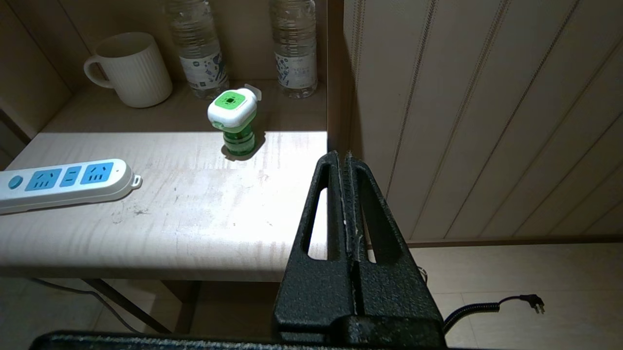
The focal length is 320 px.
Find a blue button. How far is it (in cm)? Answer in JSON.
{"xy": [16, 181], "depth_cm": 40.2}
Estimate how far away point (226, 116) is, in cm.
38.3
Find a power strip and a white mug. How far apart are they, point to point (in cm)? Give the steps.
Power strip: at (96, 181), depth ≈ 39.7 cm
White mug: at (128, 57), depth ≈ 46.2 cm
Difference in the image plane ≈ 18.3 cm
Depth difference = 46.2 - 39.7 = 6.5 cm
Distance = √(difference in the image plane² + depth difference²) = √(18.3² + 6.5²) = 19.4 cm
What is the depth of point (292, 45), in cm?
45.2
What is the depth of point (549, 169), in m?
0.744
